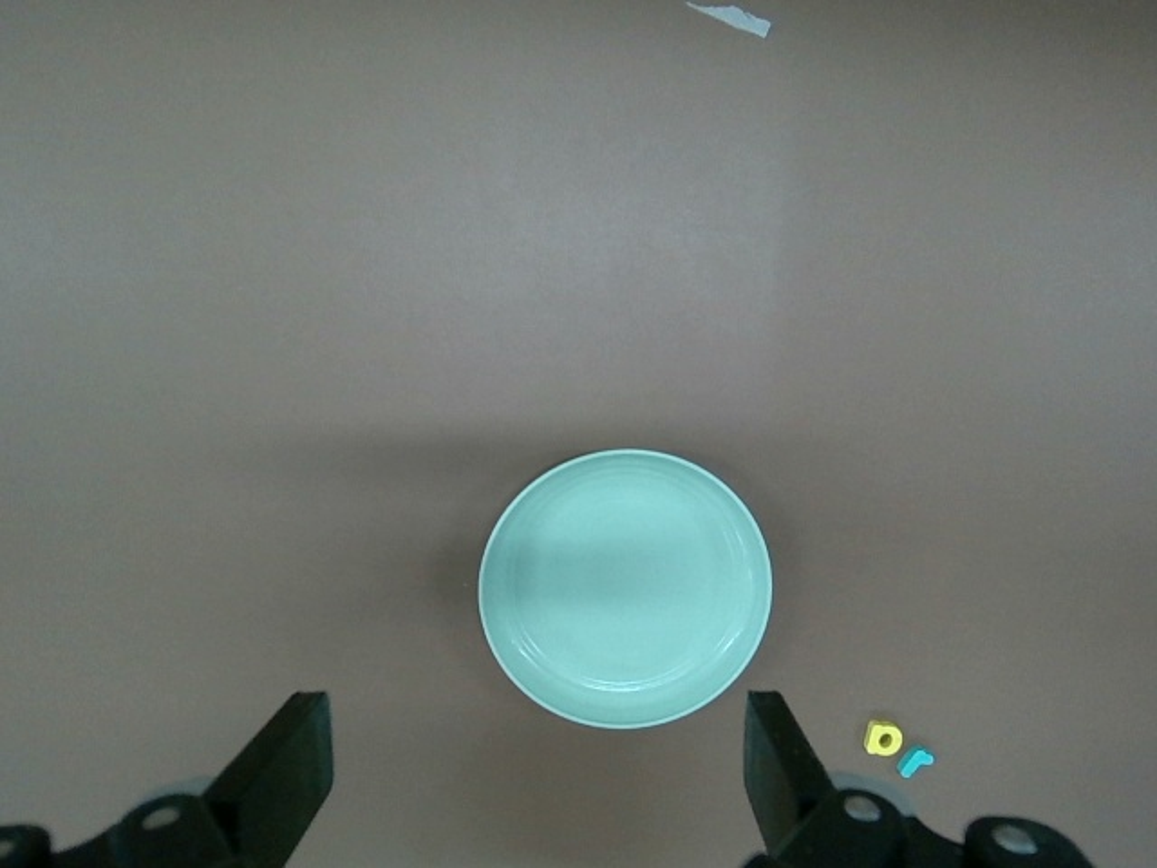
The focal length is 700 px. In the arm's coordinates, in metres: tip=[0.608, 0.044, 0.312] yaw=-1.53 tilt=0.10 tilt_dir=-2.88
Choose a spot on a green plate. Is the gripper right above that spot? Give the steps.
Green plate: pixel (626, 590)
Where the gripper would land: (558, 445)
Error right in the image ≈ 0.045 m
Error up in the image ≈ -0.104 m
Image right, in the arm's axes = (cos(yaw), sin(yaw)) = (cos(-1.53), sin(-1.53)) = (0.041, -0.999)
Image up, in the arm's axes = (-sin(yaw), cos(yaw)) = (0.999, 0.041)
Move = error right × image right + error up × image up = 0.045 × (0.041, -0.999) + (-0.104) × (0.999, 0.041) = (-0.102, -0.049) m
Target = tip + move = (0.608, 0.044) + (-0.102, -0.049) = (0.506, -0.005) m
Length of the move = √((-0.102)² + (-0.049)²) = 0.113 m
Lined up (within 0.02 m)? 0.113 ≥ 0.02, so no
